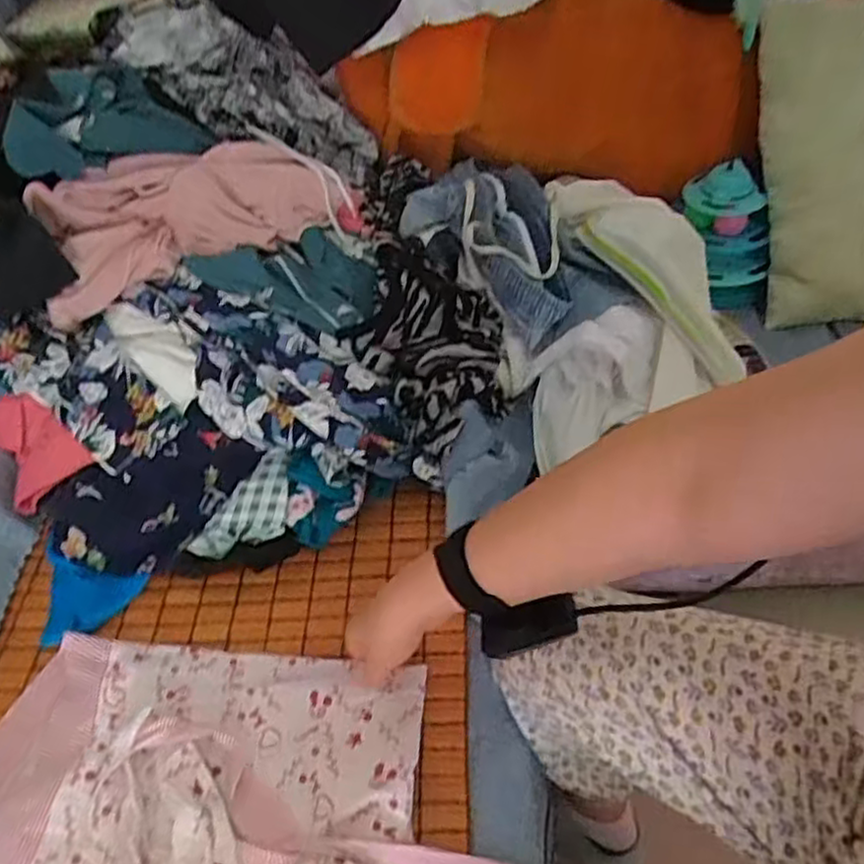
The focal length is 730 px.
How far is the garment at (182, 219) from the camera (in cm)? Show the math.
Edges: (61, 291), (355, 208)
Actual size: about 35.0 cm
Size in pixels = sqrt((355 - 61)^2 + (291 - 208)^2) = 305 px
Distance from the camera = focal length * actual size / size in pixels = 730 * 35.0 / 305 = 83.8 cm
